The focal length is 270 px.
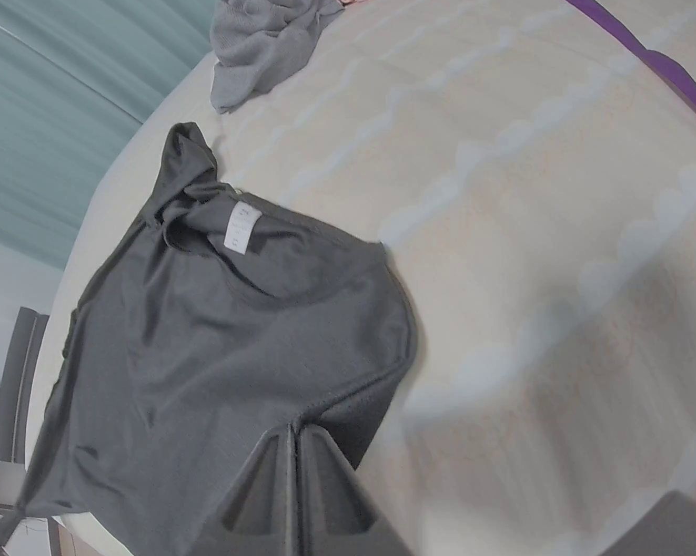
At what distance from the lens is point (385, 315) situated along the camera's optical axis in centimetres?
11.6

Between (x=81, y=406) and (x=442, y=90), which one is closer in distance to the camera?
(x=442, y=90)

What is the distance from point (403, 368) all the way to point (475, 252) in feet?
0.185

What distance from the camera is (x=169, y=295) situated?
0.668ft

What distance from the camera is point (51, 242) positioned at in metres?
1.343

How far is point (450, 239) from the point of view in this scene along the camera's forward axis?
120 mm

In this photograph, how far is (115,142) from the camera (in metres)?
1.129

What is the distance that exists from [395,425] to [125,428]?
22.9 centimetres

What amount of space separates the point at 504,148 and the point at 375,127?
0.270 feet

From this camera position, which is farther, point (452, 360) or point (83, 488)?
point (83, 488)

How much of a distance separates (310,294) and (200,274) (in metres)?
0.108

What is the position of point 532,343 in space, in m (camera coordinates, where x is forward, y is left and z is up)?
(0.091, -0.068, -0.023)

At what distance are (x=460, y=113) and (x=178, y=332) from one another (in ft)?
0.786

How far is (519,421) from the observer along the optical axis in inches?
3.27

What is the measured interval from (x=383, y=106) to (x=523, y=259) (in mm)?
137

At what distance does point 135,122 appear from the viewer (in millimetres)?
1107

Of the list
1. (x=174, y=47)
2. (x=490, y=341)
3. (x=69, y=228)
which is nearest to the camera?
(x=490, y=341)

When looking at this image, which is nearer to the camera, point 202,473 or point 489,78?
point 202,473

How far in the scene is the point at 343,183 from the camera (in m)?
0.163

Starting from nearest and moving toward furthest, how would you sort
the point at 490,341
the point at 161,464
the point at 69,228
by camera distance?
the point at 490,341 < the point at 161,464 < the point at 69,228

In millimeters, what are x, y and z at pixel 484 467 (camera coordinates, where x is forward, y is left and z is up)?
(81, -51, -65)

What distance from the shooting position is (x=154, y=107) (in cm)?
110.0

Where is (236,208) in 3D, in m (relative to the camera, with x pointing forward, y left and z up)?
(0.169, 0.072, 0.047)
